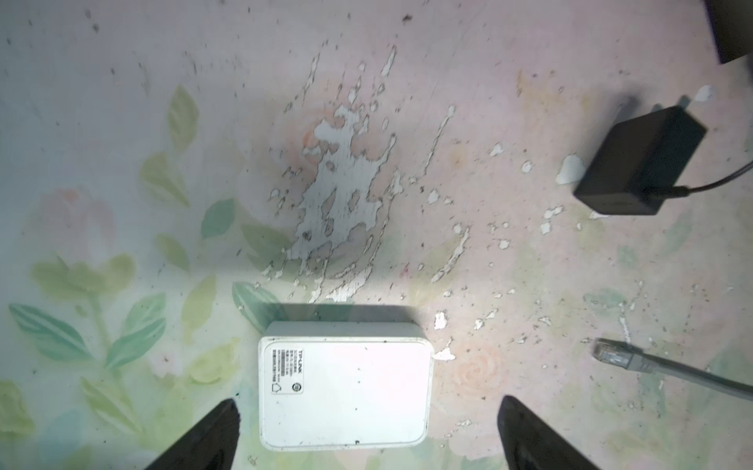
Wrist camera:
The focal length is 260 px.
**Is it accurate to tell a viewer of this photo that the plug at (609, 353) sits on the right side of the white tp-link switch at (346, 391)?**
Yes

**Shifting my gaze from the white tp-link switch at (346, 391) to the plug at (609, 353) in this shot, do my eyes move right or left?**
Right

